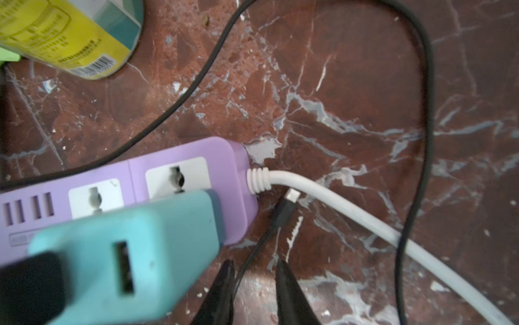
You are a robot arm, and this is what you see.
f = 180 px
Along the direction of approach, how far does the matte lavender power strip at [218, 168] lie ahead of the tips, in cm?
Estimated 1.3 centimeters.
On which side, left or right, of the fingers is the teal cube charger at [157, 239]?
The answer is left.
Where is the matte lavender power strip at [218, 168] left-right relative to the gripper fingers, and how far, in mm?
Maybe 17 millimeters left.
